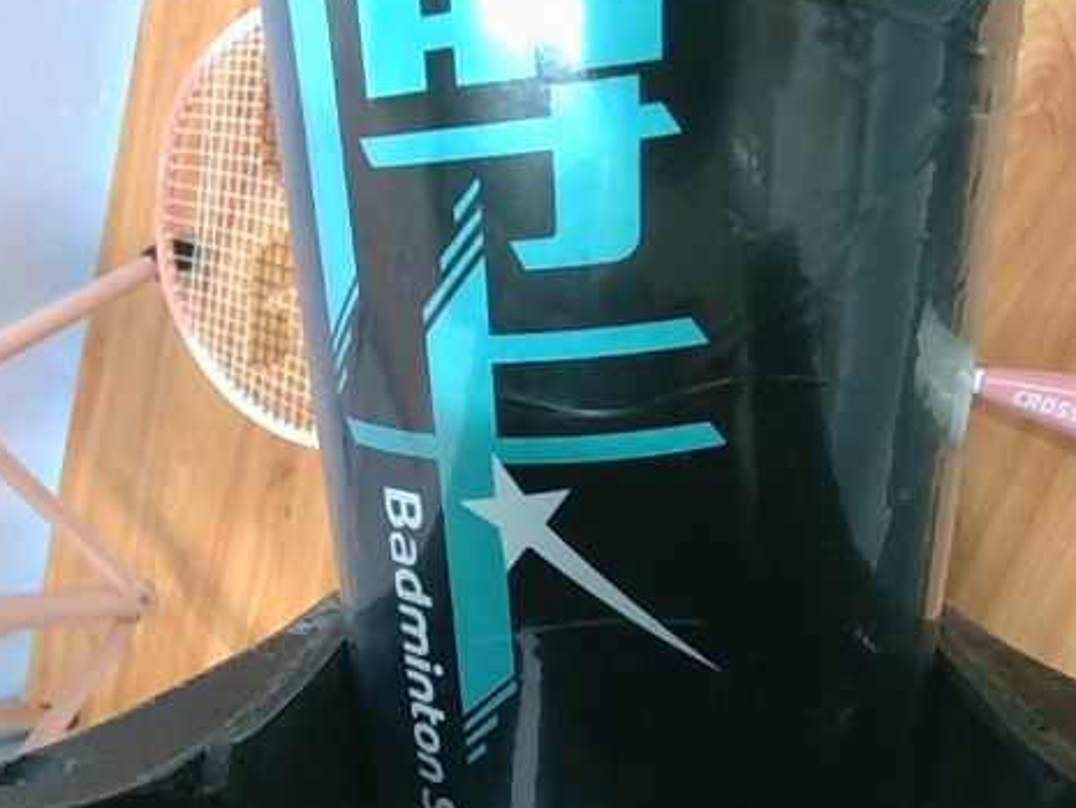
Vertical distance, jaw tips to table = 168 mm.
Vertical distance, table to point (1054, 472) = 0 mm.
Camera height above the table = 285 mm.
